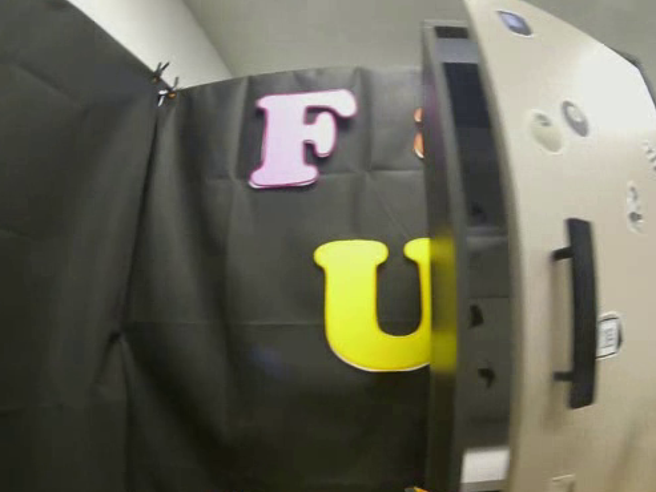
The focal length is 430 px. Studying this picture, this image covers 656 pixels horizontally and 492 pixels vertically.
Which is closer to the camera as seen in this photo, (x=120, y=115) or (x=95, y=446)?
(x=95, y=446)

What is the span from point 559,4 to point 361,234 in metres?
2.656

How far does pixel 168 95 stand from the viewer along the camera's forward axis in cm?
142.0

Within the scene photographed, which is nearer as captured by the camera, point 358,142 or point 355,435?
point 355,435

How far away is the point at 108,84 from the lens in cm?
116.2

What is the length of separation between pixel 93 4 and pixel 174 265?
72.14 inches

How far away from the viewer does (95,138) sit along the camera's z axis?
109.5 cm

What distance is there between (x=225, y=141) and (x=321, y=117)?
0.976 ft

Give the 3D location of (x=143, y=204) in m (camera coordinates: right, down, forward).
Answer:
(-0.561, -0.157, 1.201)

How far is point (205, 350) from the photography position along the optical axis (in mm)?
956

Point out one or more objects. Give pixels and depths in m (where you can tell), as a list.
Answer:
- handle [578,311]
- cabinet [455,261]: 0.453 m

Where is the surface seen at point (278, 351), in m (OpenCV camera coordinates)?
(-0.112, 0.271, 0.925)

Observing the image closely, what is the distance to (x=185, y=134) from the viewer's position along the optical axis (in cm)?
128.7

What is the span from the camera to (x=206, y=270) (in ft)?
3.419

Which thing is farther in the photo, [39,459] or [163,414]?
[163,414]

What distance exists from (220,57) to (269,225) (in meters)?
2.741

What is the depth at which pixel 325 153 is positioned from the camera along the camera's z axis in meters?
1.123

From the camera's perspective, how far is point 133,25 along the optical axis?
1.980m
